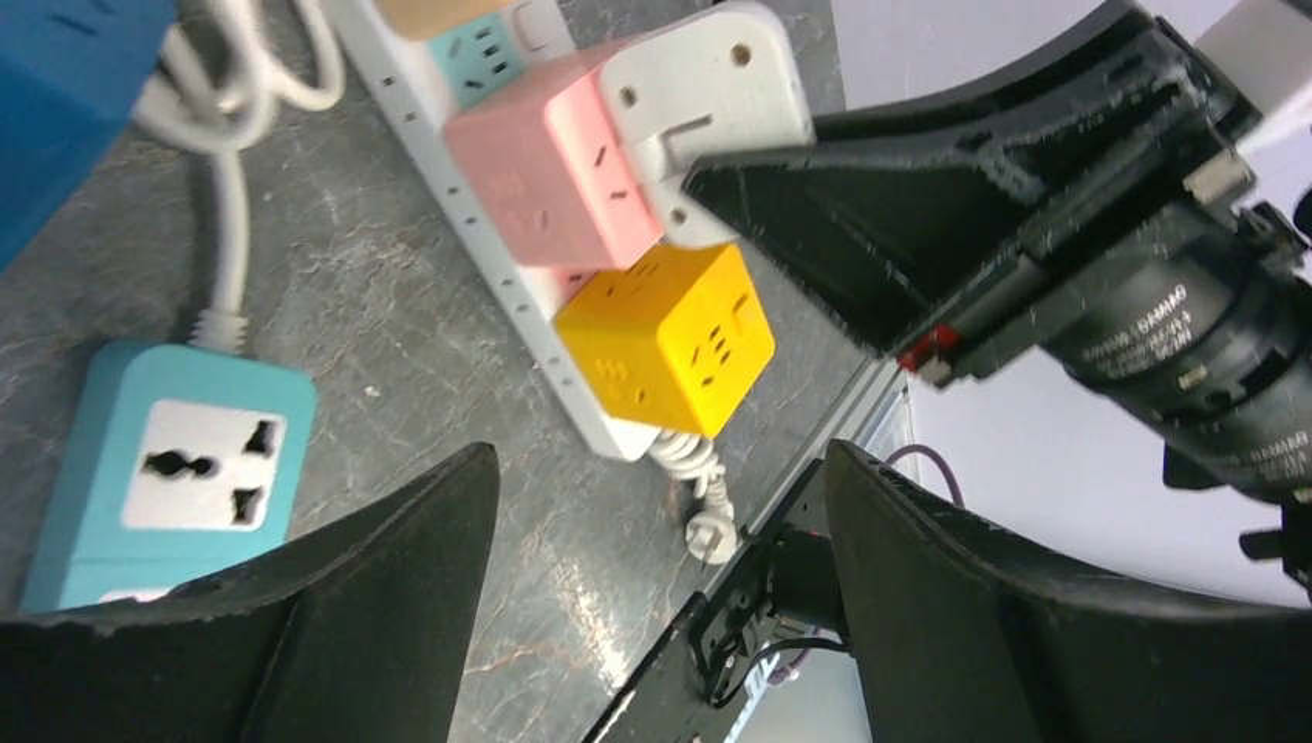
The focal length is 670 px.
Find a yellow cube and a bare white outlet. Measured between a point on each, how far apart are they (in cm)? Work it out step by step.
Yellow cube: at (662, 328), depth ~ 23.8 cm
Bare white outlet: at (206, 452), depth ~ 18.0 cm
Difference in the image plane ~ 12.9 cm
Depth difference = 23.8 - 18.0 = 5.8 cm
Straight-line distance = sqrt(difference in the image plane**2 + depth difference**2) = sqrt(12.9**2 + 5.8**2) = 14.1 cm
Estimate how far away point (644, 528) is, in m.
0.381
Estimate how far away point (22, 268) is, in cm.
17.1
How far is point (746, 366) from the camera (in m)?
0.277
